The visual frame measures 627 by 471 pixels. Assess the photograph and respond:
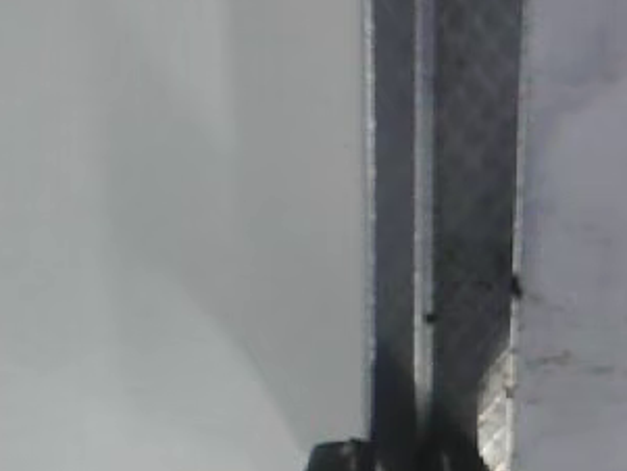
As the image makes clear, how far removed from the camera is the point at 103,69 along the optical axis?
11.7 cm

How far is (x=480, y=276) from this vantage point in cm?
11.2

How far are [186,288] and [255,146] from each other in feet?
0.065

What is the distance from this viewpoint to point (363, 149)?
0.367 feet

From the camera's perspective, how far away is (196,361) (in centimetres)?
12.9

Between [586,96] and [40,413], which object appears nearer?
[586,96]

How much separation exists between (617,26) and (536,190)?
0.064ft

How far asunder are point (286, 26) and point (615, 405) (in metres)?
0.060

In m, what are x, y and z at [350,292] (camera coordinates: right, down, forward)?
(0.005, 0.007, 0.124)

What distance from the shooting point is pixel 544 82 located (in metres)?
0.107

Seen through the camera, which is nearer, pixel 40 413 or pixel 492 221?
pixel 492 221

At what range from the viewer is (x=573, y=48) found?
4.22 inches

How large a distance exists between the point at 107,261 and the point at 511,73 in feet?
0.174

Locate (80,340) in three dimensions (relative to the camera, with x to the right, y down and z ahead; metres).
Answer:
(-0.029, 0.013, 0.129)

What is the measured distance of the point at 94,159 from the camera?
0.395 ft

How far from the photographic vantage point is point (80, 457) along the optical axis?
135mm

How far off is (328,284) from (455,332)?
19mm

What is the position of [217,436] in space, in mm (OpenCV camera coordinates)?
(-12, 26, 133)

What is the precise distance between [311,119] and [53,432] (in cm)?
5.3

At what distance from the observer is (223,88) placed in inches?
4.60
